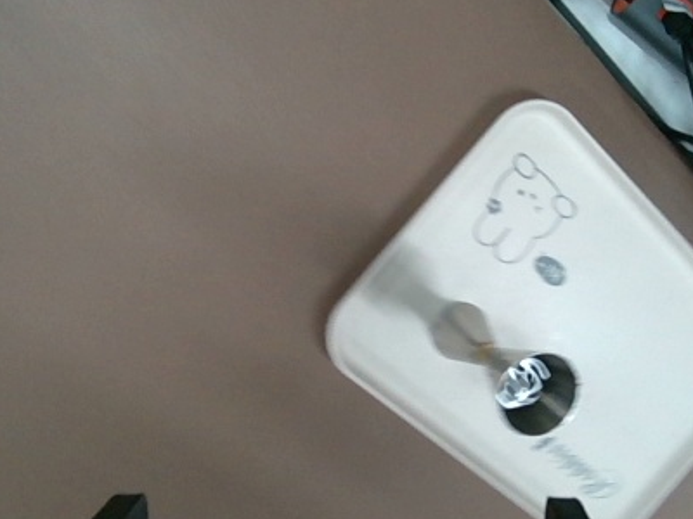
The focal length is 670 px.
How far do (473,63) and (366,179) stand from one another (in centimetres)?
9.8

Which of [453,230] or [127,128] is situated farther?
[453,230]

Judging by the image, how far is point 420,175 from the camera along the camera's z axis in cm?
42.6

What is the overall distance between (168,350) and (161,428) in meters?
0.05

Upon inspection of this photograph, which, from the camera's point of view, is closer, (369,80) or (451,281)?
(369,80)

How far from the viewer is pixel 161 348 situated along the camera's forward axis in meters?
0.42

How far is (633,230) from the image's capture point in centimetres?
46.2

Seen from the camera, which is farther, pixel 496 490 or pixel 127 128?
pixel 496 490

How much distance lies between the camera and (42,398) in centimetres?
41.0

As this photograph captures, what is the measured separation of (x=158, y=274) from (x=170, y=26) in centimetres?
14.1

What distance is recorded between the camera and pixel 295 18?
0.39 meters

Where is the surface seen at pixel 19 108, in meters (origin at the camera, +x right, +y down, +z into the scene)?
(-0.176, -0.082, 0.376)

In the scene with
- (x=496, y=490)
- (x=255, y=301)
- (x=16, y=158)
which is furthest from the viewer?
(x=496, y=490)

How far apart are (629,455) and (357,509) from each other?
216 mm

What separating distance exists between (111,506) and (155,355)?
0.28 metres

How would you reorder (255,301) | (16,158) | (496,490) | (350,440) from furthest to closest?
(496,490) → (350,440) → (255,301) → (16,158)

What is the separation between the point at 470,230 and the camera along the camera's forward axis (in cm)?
43.9

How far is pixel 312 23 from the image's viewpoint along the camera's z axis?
0.40m

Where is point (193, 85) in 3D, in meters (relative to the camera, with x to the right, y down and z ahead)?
(-0.086, -0.098, 0.390)

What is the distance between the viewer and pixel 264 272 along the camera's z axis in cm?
42.0

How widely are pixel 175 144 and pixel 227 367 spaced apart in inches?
5.54

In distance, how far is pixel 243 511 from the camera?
0.45 meters

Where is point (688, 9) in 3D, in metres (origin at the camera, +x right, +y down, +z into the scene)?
(0.222, -0.163, 0.426)
